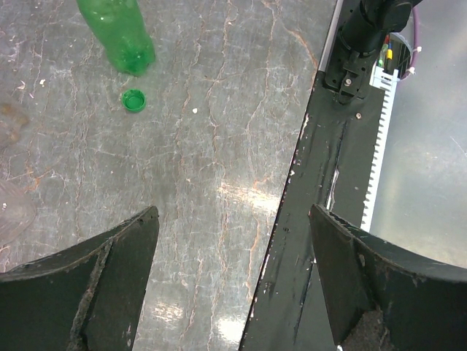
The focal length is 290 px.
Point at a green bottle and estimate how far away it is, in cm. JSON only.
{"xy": [115, 21], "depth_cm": 30.3}
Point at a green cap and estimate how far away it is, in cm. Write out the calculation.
Pixel: (133, 100)
Endpoints: (122, 100), (145, 100)
Size in the image = 145 − 122 = 23 px
Real size ≈ 3.0 cm
Depth = focal length × real size ÷ size in the image = 290 × 3.0 ÷ 23 = 37.8 cm
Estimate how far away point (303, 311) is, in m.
0.352
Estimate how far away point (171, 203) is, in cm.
36.2
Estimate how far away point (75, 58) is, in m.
0.388
